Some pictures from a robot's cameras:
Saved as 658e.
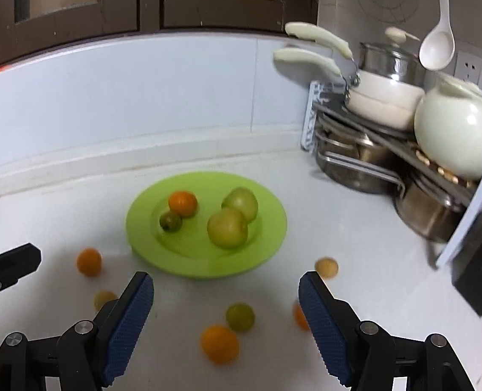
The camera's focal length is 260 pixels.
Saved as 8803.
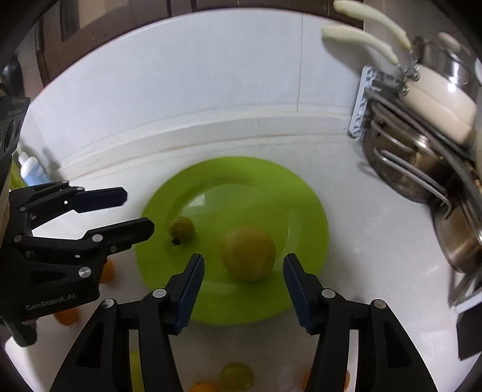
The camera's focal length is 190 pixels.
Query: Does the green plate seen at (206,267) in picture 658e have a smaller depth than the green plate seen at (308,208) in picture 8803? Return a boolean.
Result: false
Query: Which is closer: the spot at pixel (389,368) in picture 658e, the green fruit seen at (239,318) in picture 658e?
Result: the spot at pixel (389,368) in picture 658e
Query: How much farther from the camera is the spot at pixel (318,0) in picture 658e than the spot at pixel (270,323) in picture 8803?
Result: 33.0 cm
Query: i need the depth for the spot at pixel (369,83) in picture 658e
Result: 39.5 cm
